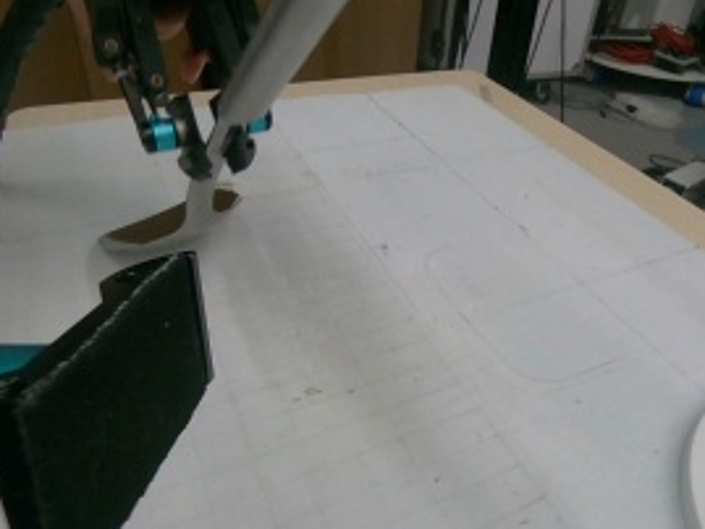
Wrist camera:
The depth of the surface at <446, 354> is 34.3 cm.
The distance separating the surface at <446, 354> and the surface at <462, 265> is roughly 9.2 cm.
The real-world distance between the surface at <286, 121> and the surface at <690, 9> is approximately 309.3 cm.
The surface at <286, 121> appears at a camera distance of 61.2 cm.
